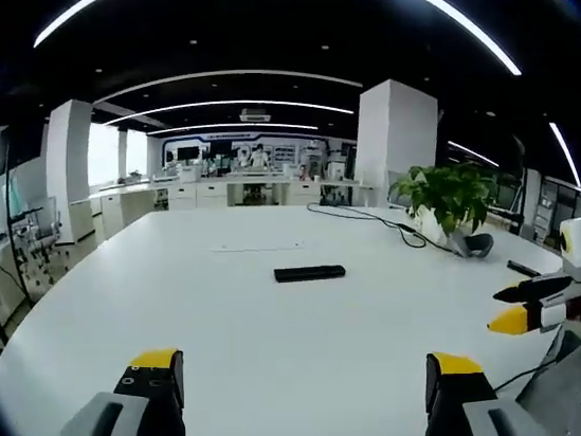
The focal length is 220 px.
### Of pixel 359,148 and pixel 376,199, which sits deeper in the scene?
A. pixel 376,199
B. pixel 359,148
B. pixel 359,148

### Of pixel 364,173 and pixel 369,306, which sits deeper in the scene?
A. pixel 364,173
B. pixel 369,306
A. pixel 364,173

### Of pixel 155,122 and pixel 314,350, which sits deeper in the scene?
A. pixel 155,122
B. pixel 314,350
A. pixel 155,122

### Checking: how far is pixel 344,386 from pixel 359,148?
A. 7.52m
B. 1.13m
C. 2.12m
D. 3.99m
D. 3.99m

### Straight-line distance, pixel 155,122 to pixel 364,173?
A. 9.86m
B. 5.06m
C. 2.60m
B. 5.06m

